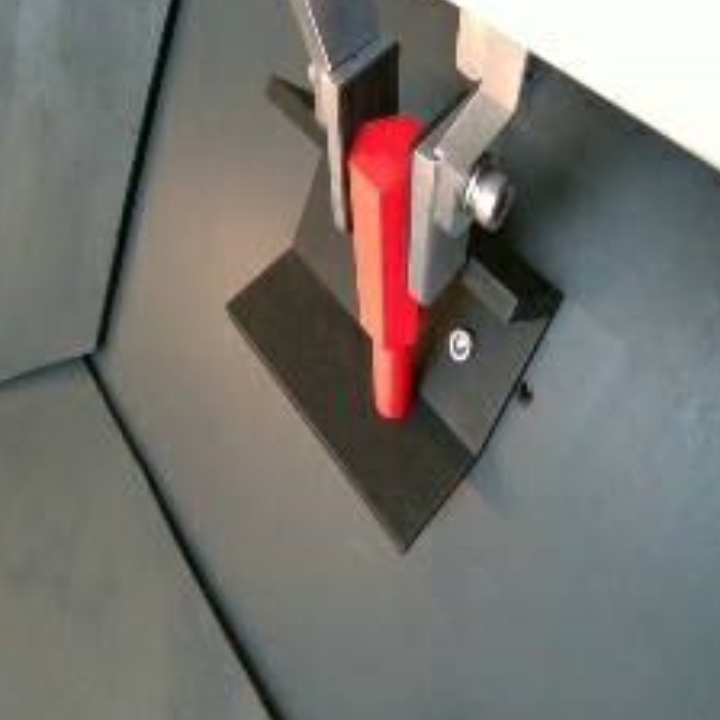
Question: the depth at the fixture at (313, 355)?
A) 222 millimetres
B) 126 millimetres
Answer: A

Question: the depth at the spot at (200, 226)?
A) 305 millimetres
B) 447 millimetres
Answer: A

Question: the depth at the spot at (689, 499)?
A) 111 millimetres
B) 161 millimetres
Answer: B

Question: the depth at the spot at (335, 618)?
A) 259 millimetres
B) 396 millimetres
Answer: A

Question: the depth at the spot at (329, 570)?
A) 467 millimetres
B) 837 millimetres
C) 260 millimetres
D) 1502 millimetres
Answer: C

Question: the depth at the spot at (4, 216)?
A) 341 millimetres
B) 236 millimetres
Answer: A

